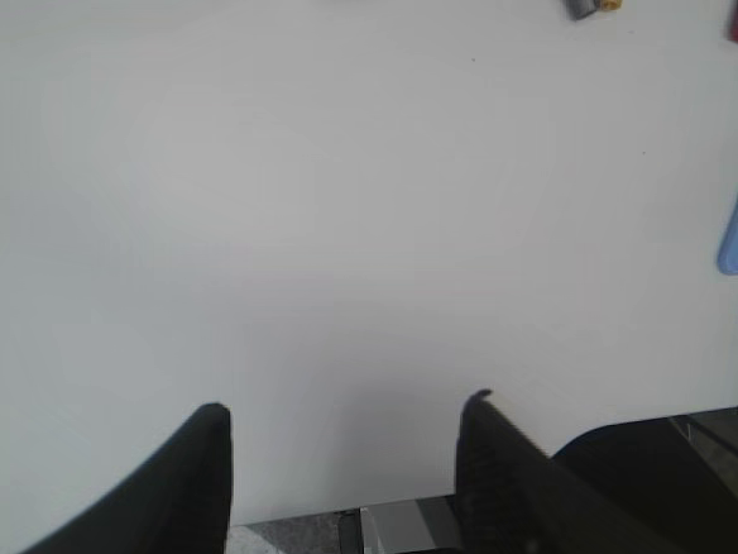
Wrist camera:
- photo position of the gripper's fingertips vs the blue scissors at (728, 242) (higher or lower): lower
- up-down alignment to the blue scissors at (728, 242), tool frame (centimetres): down: 2.4
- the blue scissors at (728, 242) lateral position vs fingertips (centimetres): right: 20.2
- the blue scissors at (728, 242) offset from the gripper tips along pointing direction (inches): 8.4
